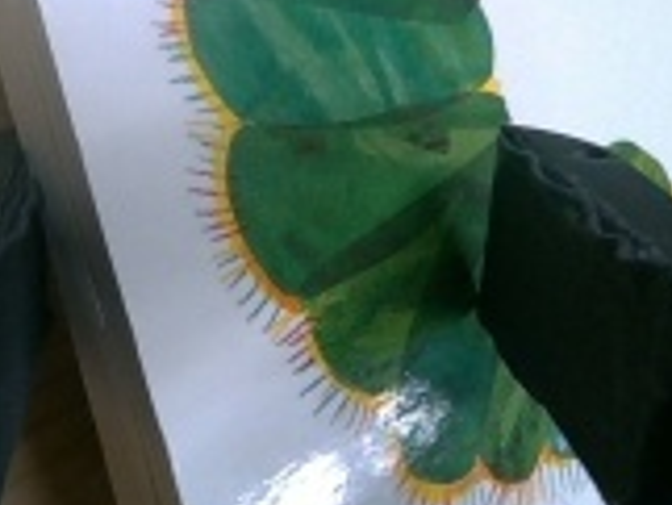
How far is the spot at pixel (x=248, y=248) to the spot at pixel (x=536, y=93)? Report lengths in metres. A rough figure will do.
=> 0.04 metres.
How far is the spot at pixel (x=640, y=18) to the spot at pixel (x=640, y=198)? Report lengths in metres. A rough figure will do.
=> 0.06 metres.
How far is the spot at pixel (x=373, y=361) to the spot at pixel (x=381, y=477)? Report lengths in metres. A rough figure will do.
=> 0.01 metres.
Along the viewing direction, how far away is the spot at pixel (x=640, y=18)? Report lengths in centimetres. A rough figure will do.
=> 13 centimetres.
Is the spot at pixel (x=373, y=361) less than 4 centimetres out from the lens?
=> No.
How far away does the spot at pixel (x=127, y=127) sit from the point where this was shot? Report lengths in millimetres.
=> 75 millimetres.
